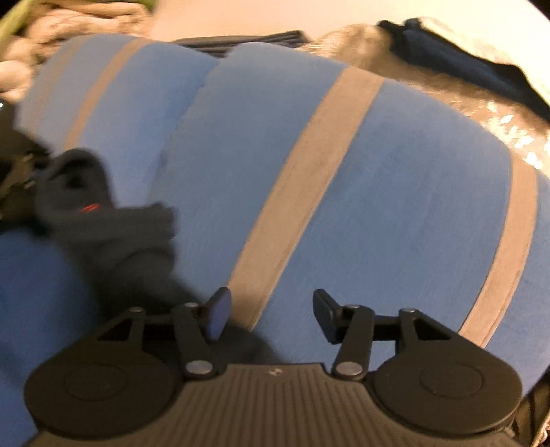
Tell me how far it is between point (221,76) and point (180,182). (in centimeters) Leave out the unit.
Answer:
13.8
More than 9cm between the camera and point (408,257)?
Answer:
yes
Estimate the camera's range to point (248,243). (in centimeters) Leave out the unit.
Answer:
23.8
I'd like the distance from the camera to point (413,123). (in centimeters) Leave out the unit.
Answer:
19.7
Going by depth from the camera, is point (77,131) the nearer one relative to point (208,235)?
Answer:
no
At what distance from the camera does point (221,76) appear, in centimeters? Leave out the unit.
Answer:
26.0
